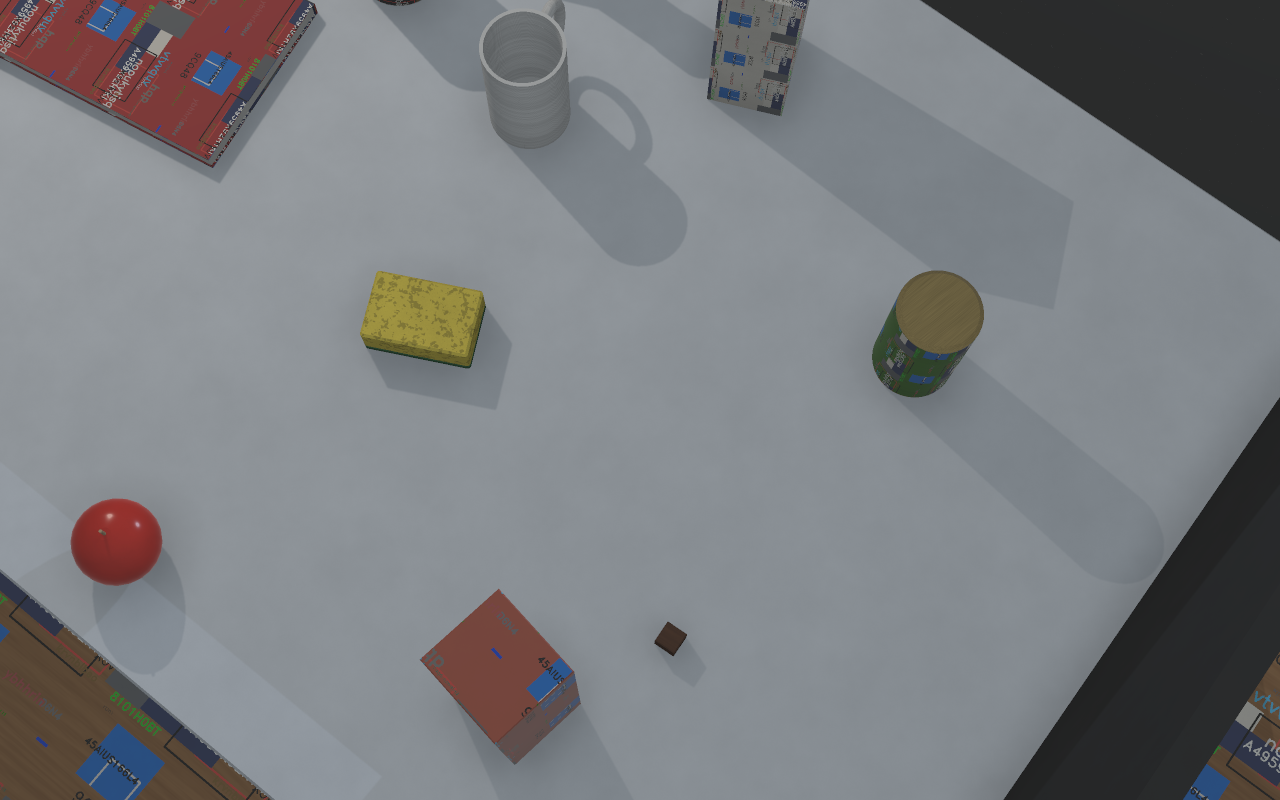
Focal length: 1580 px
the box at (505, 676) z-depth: 1.01m
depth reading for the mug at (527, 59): 1.32m
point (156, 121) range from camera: 1.32m
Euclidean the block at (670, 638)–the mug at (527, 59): 0.50m
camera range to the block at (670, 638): 1.20m
